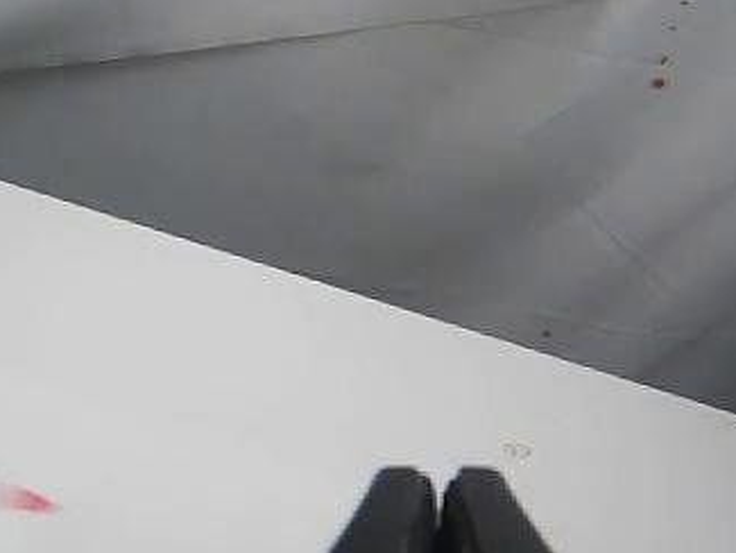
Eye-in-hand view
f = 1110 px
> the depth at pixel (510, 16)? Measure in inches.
37.1 inches.
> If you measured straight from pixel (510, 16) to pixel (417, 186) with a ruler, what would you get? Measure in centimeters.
16.9 centimeters.
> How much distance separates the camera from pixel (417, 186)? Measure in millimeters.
1003 millimeters.
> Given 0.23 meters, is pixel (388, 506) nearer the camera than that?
Yep.
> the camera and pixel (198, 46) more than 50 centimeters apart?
Yep.
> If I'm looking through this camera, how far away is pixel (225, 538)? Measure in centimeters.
46.5 centimeters.
